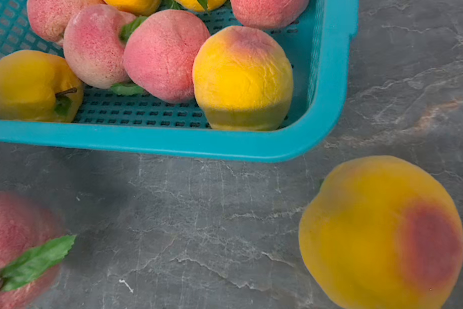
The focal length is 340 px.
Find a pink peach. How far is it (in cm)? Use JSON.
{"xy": [166, 40], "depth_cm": 25.8}
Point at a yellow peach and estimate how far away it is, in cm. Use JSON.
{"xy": [380, 228], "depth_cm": 15.0}
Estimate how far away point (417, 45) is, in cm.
26.3
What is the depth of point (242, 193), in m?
0.256
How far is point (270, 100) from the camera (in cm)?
21.8
